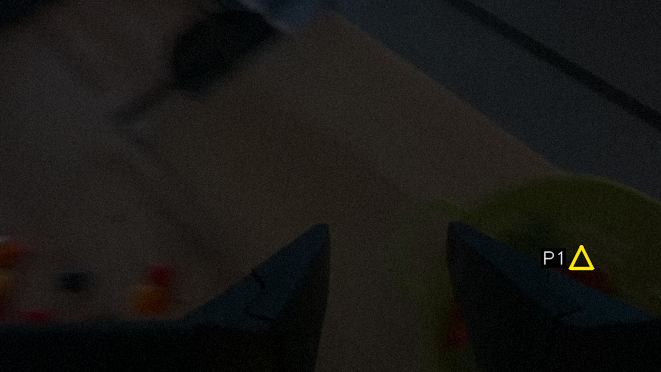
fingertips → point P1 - 0.17 m
